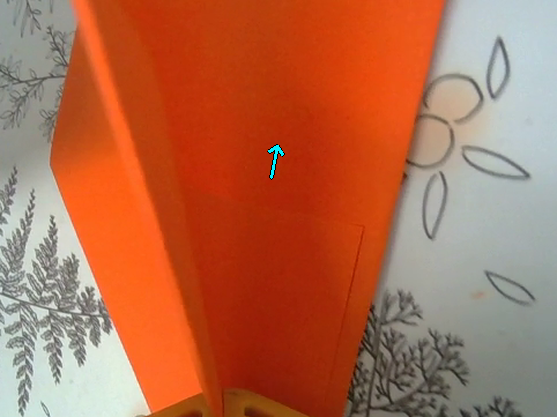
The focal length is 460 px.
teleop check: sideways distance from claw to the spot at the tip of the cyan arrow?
0.4 inches to the right.
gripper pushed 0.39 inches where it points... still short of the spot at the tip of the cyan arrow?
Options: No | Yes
Yes
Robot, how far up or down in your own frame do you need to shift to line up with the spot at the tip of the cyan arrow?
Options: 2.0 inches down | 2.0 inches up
2.0 inches up
